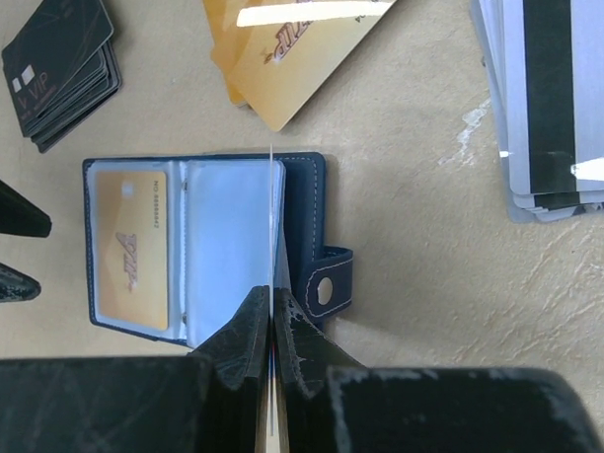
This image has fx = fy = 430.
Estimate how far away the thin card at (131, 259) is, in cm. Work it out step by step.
True span ≈ 8.5 cm
Edges: (131, 172), (131, 322)
Apparent span = 322 - 172 = 150 px
Distance = focal length * true span / apparent span = 430 * 8.5 / 150 = 24.4 cm
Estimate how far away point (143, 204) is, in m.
0.23
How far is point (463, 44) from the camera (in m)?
0.16
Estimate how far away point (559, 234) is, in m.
0.15
